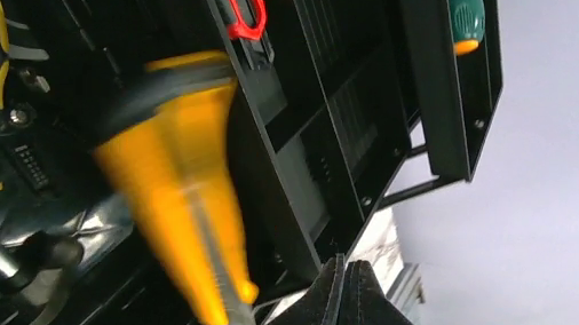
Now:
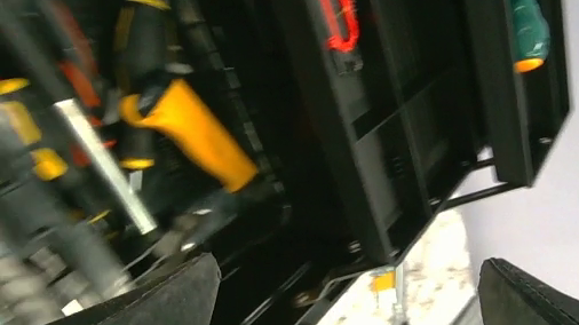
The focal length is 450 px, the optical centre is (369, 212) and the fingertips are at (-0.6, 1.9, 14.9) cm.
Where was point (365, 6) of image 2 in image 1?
out of view
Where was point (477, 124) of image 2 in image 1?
[408, 103]
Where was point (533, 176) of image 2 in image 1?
[471, 168]
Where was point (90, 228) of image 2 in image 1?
out of view
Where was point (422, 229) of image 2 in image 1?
[355, 235]
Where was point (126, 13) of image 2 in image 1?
out of view
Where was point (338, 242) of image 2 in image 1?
[257, 248]
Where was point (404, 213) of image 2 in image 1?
[333, 218]
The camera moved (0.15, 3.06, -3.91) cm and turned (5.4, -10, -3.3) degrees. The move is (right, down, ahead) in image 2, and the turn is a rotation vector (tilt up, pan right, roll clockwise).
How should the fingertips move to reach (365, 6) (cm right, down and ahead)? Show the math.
Match in image 1: out of view, so can't triangulate
Depth by eye ≈ 25.9 cm
Right of the camera = (x - centre x) · depth / focal length = (365 - 369) · 25.9 / 450 = -0.2 cm
Down from the camera = (y - centre y) · depth / focal length = (6 - 212) · 25.9 / 450 = -11.9 cm
Offset = (right, down, depth) - fingertips = (-0.2, -11.9, 25.9) - (-0.6, 1.9, 14.9) = (0.4, -13.8, 11.0) cm
Between the fingers? no
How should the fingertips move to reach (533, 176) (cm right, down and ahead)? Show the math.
Match in image 1: (471, 168)
Lens distortion: small
Corrected for the turn = (471, 168) rotated by (-5.4, 10, 3.3) degrees = (559, 218)
Shift in y = 218 - 176 = 42 px
Pixels from centre = 218 - 212 = 6 px
Depth = (focal length · move down - pixels from centre · move ahead) / shift = (450 · 3.06 - 6 · (-3.91)) / 42 = (1377 - (-23.46)) / 42 = 1400.46 / 42 = 33.3 cm
Right of the camera ≈ 12.3 cm
Down from the camera ≈ -2.7 cm
Offset = (right, down, depth) - fingertips = (12.3, -2.7, 33.3) - (-0.6, 1.9, 14.9) = (12.9, -4.6, 18.4) cm
Between the fingers? no
